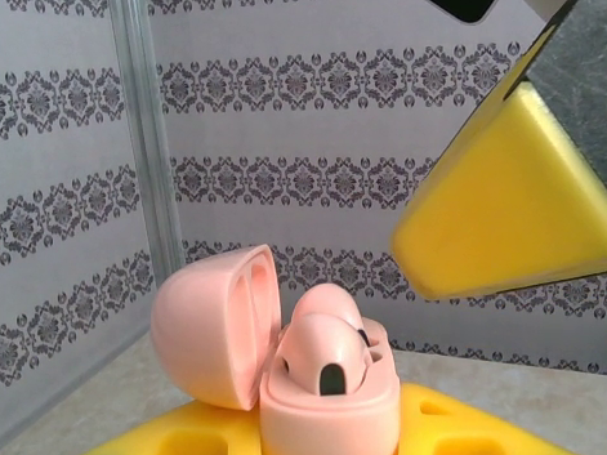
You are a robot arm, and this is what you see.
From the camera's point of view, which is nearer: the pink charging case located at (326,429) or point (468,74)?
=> the pink charging case located at (326,429)
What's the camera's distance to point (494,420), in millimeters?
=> 72mm
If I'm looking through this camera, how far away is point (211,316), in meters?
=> 0.069m
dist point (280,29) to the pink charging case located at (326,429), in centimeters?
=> 65.1cm
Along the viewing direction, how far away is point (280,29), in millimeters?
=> 650mm
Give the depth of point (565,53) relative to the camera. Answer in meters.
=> 0.088m
